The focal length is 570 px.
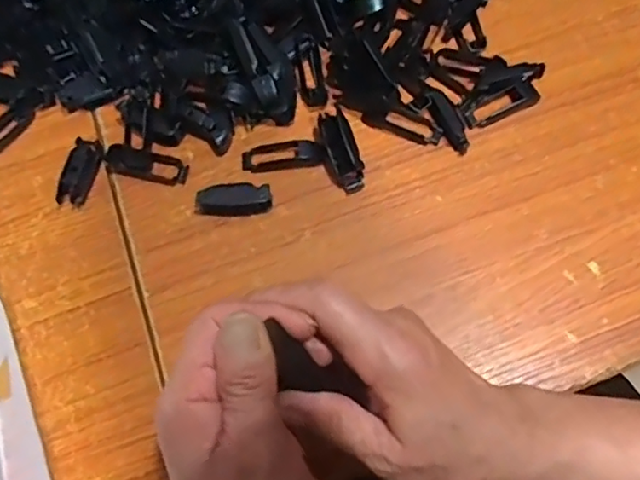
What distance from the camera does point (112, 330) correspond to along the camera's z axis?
36.6 centimetres

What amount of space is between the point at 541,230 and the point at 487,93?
105mm

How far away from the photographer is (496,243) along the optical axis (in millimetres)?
372

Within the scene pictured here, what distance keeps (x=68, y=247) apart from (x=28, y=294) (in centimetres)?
3.9

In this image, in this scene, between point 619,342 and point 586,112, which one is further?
point 586,112

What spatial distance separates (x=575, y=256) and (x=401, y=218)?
0.115m

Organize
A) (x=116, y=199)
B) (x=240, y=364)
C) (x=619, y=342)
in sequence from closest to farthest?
(x=240, y=364) < (x=619, y=342) < (x=116, y=199)

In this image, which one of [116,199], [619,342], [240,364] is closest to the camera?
[240,364]

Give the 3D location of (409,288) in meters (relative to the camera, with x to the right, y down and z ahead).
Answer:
(0.058, 0.031, 0.369)

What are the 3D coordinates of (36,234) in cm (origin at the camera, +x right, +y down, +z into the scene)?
(-19.3, -0.4, 39.5)

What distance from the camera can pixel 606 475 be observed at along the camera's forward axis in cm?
25.7

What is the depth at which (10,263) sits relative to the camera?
0.387m

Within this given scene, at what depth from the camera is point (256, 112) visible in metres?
0.402

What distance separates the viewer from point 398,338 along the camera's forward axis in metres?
0.244

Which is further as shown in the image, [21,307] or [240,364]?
[21,307]

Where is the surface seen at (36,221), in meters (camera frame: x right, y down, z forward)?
(-0.195, -0.013, 0.399)

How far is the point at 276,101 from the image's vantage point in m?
0.398

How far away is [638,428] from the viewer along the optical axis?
26.9cm

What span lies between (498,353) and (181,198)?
0.760 feet

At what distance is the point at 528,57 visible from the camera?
0.423 m

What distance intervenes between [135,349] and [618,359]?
0.970ft

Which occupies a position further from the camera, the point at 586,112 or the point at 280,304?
the point at 586,112

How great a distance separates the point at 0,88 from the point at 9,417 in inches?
9.31
